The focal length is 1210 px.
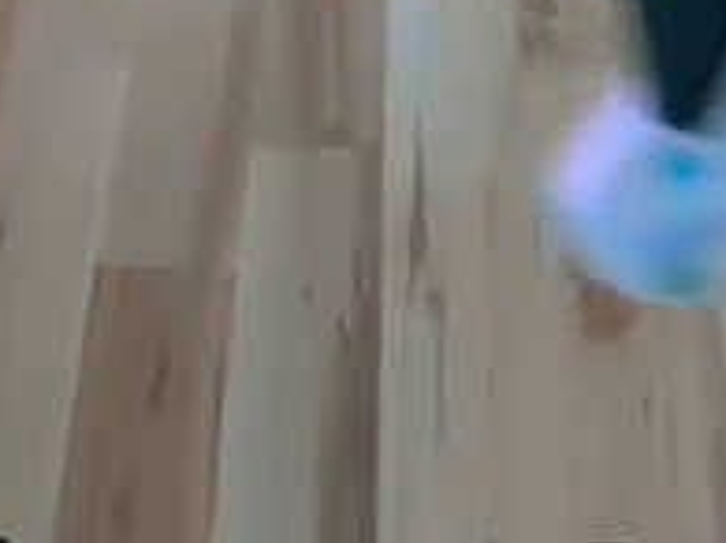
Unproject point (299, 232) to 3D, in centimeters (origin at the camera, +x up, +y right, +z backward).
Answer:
(1.2, -2.1, -38.7)

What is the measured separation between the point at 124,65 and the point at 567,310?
0.580 ft

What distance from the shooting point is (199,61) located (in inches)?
16.86

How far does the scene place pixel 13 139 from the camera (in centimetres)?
40.8

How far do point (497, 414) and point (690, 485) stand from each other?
0.055 m

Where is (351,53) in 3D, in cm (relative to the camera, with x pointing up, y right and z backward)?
(7.5, -0.6, -43.1)

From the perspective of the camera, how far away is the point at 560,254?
383 millimetres

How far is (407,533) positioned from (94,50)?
0.696 ft

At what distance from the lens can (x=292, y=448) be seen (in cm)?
34.3

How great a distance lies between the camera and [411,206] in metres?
0.393

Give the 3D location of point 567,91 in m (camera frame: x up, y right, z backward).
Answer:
(0.059, 0.066, -0.421)

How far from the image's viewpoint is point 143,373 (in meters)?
0.356

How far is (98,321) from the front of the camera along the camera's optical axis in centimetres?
36.6

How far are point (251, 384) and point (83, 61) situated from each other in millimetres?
147

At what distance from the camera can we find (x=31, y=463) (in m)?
0.338

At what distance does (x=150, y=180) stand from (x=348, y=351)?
9.3 centimetres

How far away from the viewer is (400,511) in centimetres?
33.2
